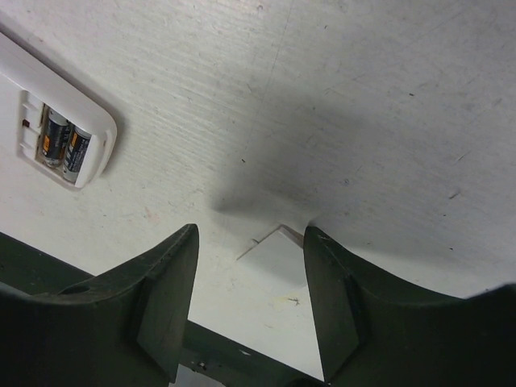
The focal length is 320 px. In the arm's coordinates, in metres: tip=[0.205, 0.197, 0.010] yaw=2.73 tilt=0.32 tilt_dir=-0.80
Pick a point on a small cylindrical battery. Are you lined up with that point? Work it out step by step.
Small cylindrical battery: pixel (56, 135)
Where the gripper would land: (255, 219)
Error right in the picture ≈ -0.087 m
Error up in the picture ≈ 0.039 m
Picture right, in the arm's axes = (cos(yaw), sin(yaw)) = (cos(2.73), sin(2.73)) = (-0.916, 0.400)
Picture up, in the arm's axes = (-sin(yaw), cos(yaw)) = (-0.400, -0.916)
Move = error right * picture right + error up * picture up = -0.087 * (-0.916, 0.400) + 0.039 * (-0.400, -0.916) = (0.064, -0.071) m
Target = tip + move = (0.205, 0.197) + (0.064, -0.071) = (0.269, 0.126) m
Length of the move = sqrt(0.064^2 + (-0.071)^2) = 0.096 m
Lined up (within 0.02 m)? 0.096 >= 0.02, so no
